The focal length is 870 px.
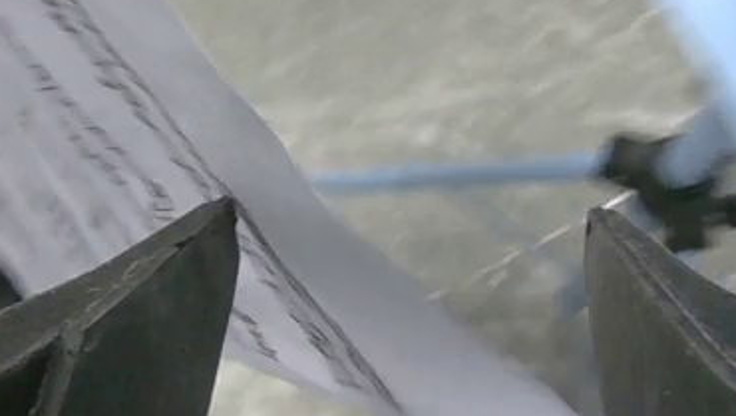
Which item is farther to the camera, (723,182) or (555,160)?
(555,160)

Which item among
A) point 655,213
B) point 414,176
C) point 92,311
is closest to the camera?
point 92,311

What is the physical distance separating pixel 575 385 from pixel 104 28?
0.511m

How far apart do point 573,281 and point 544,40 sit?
0.200 meters

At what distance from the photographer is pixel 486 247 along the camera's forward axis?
629 mm

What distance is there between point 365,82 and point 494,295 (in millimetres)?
193

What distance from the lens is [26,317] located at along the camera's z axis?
9.8cm

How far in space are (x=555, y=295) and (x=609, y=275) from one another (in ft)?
1.652

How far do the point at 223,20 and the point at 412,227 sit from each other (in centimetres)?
22.9

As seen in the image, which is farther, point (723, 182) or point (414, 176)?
point (414, 176)

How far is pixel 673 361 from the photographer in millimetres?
91

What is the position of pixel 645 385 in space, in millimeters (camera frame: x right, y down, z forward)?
(34, 21, 104)

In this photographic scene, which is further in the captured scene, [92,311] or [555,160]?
[555,160]

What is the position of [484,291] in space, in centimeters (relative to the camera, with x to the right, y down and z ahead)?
(8.4, 5.8, 61.8)

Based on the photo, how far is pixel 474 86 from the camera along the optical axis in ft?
2.210

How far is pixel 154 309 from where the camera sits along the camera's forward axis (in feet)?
0.365

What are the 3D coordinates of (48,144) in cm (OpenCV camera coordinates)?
(-6.4, -1.3, 18.1)

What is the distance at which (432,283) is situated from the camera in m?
0.620

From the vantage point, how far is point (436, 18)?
2.276 feet

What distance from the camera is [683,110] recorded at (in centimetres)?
66.6

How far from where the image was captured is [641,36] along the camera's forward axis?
2.262 ft

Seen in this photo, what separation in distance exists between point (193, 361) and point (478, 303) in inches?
19.63

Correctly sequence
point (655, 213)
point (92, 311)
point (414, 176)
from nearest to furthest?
1. point (92, 311)
2. point (655, 213)
3. point (414, 176)
